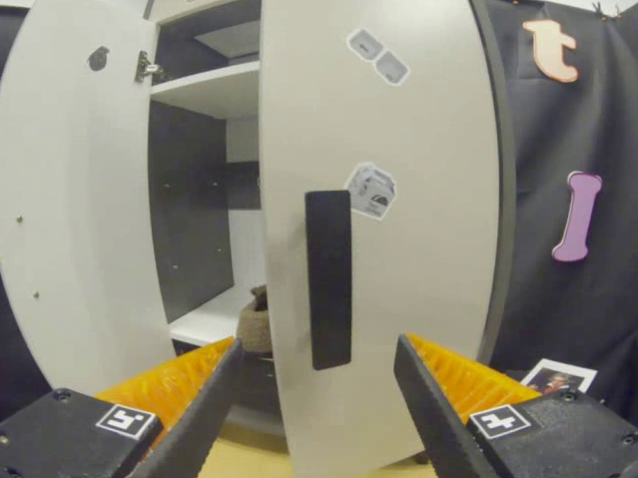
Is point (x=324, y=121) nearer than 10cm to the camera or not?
No
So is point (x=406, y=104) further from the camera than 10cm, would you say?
Yes
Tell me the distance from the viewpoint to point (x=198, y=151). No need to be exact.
57cm
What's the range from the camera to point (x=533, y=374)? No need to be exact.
57cm
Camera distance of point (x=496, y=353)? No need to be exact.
86cm
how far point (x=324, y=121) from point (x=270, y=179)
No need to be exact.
7cm
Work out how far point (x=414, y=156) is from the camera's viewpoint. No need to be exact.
27cm
